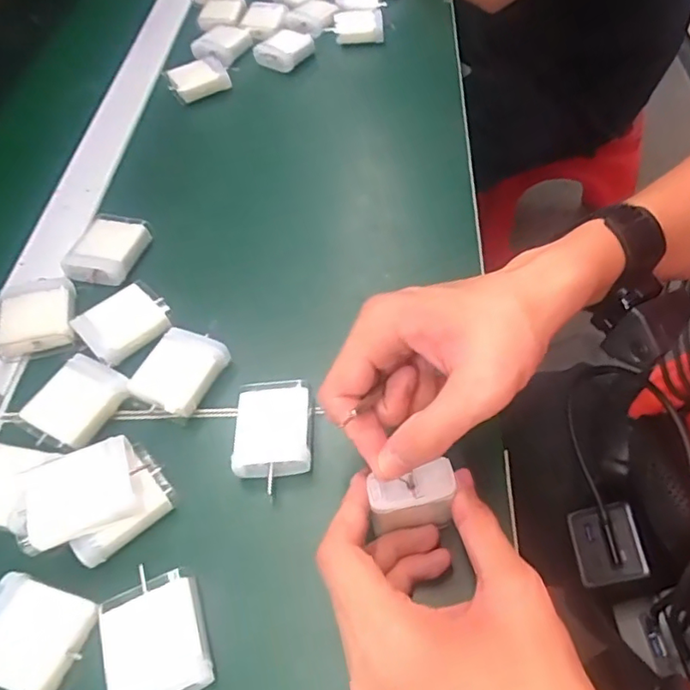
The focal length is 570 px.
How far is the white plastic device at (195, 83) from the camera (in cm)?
52.7
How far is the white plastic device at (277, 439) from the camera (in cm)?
32.5
